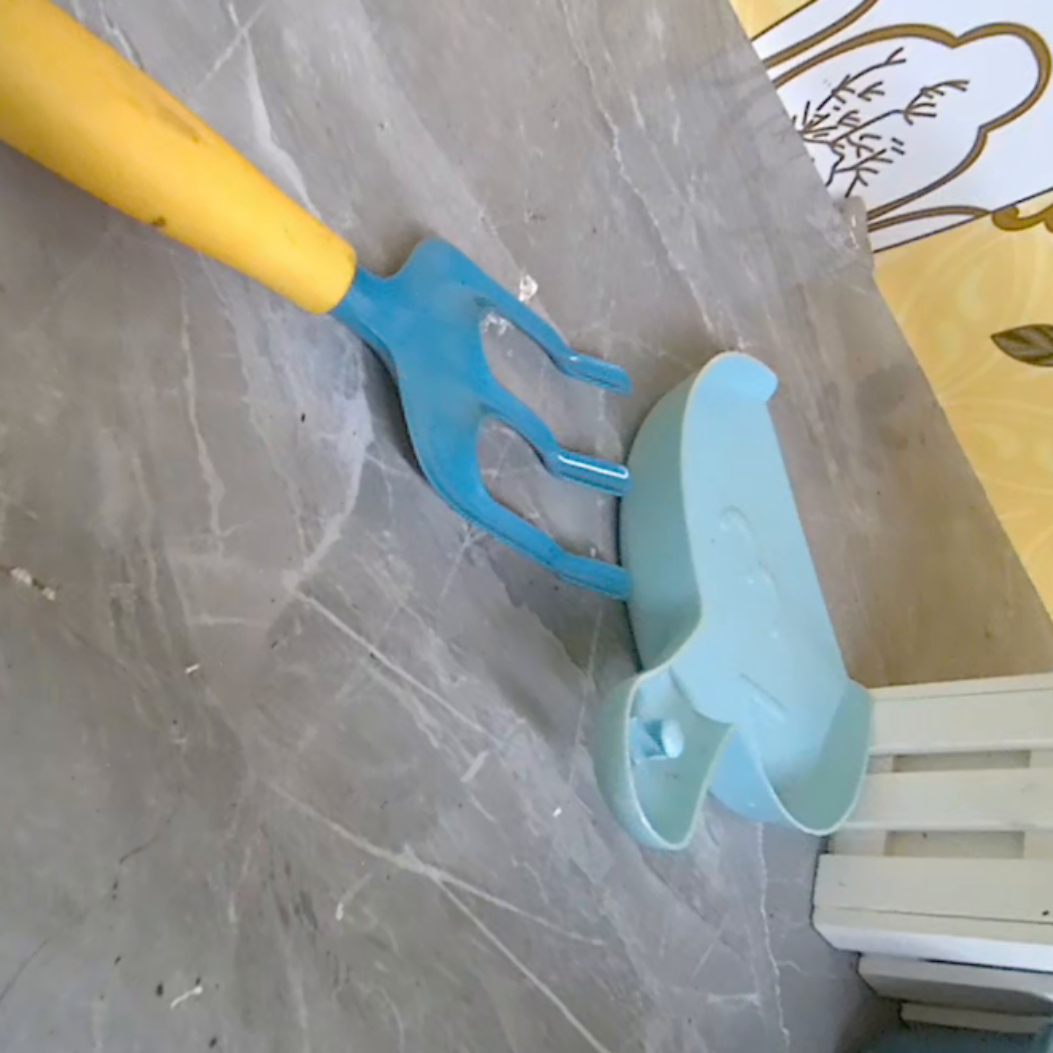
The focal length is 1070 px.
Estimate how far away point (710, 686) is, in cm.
34.3
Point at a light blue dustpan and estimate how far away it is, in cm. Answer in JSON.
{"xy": [694, 721], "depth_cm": 27.6}
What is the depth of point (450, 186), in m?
0.296
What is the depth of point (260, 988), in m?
0.211
